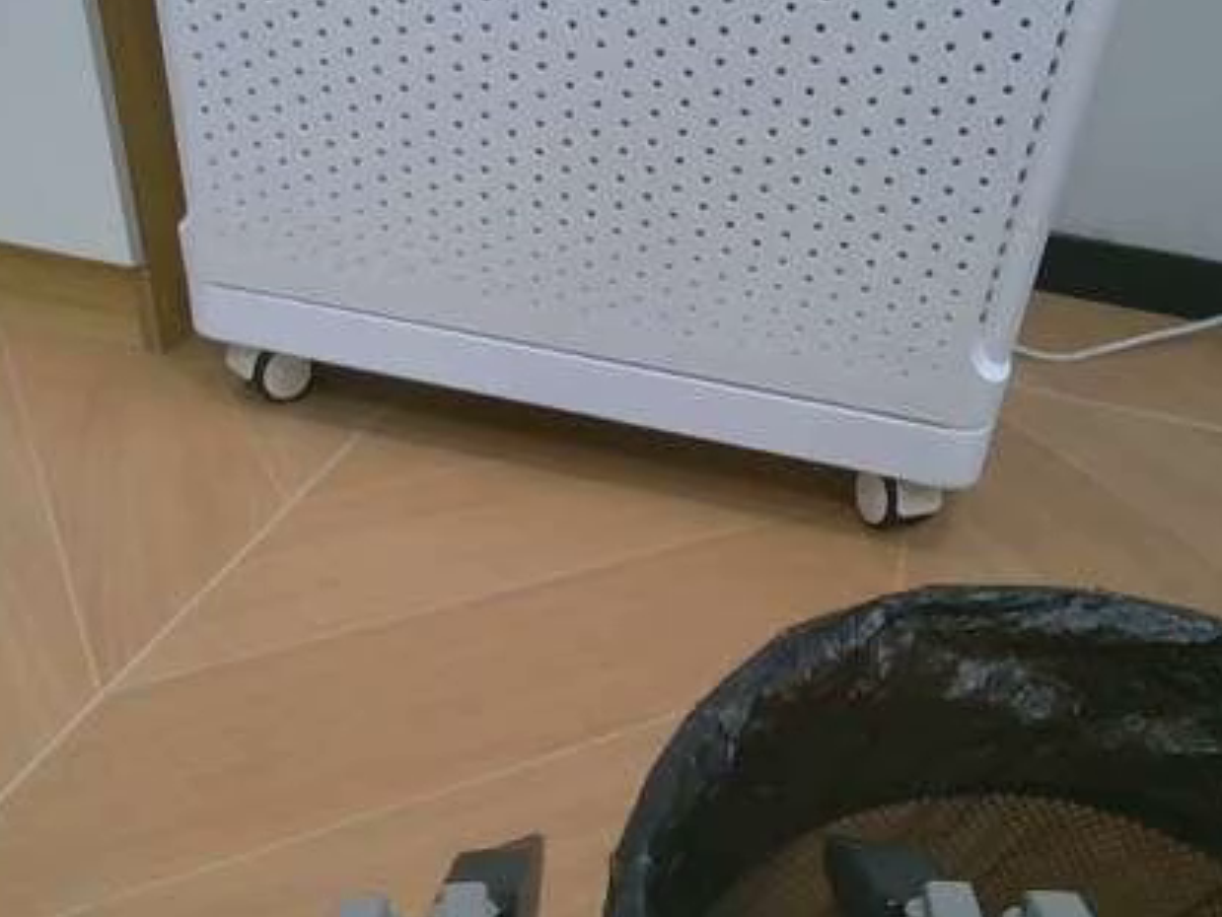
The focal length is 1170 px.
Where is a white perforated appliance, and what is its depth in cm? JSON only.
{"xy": [673, 155], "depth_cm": 66.5}
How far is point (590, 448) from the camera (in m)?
0.856
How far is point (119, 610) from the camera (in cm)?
67.7
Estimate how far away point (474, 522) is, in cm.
77.7
